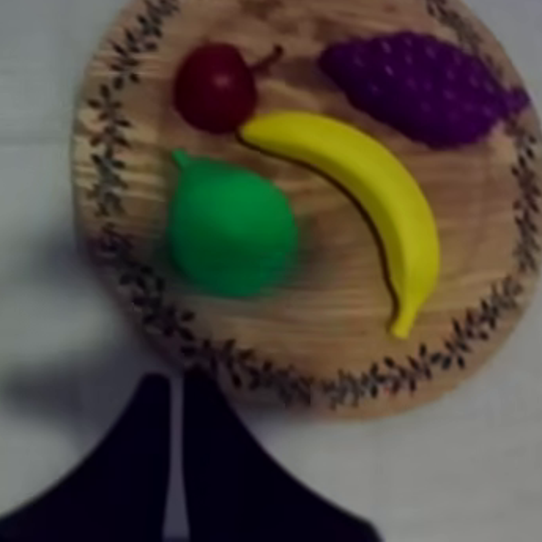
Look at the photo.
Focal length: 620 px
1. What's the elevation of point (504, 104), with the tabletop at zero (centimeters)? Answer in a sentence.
Relative to the tabletop, the height of point (504, 104) is 3.9cm.
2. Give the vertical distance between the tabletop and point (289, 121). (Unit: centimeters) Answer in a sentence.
Measured up from the tabletop, point (289, 121) is at 2.8cm.
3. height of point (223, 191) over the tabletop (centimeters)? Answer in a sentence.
Point (223, 191) is 4.9cm above the tabletop.
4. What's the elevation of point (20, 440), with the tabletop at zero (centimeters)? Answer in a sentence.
Relative to the tabletop, the height of point (20, 440) is 0.0cm.
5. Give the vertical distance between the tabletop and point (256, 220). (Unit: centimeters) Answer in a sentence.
Relative to the tabletop, the height of point (256, 220) is 5.2cm.
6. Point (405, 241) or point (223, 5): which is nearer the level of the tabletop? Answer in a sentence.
Of point (405, 241) and point (223, 5), point (223, 5) is lower.
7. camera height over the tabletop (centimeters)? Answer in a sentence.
The lens's height over the tabletop is 33.2cm.
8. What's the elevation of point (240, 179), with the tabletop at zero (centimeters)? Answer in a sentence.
Measured up from the tabletop, point (240, 179) is at 4.8cm.
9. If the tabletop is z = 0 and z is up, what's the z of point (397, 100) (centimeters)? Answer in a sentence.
Measured up from the tabletop, point (397, 100) is at 3.2cm.
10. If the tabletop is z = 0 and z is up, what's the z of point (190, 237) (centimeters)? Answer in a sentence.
Measured up from the tabletop, point (190, 237) is at 4.4cm.
